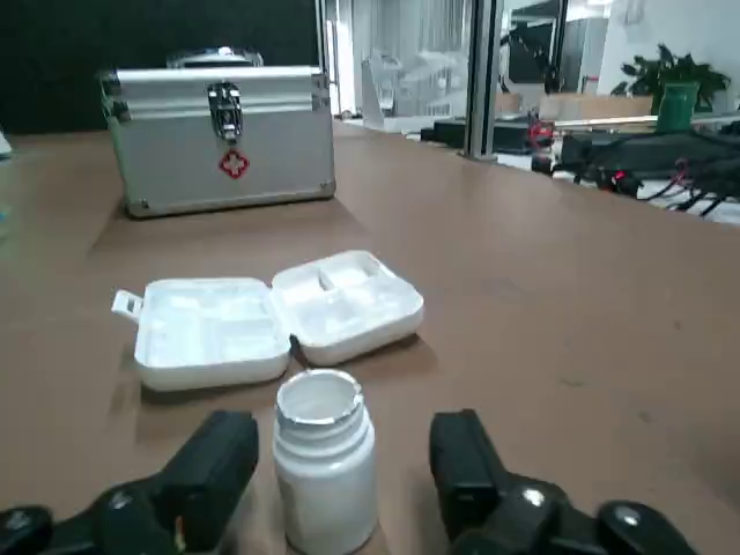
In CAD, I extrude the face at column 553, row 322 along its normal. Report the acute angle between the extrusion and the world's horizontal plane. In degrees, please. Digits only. 90
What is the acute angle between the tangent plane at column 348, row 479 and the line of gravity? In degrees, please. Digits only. 5
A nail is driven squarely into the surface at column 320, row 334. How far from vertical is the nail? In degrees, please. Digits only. 6
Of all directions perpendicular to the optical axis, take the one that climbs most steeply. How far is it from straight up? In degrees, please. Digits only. 24
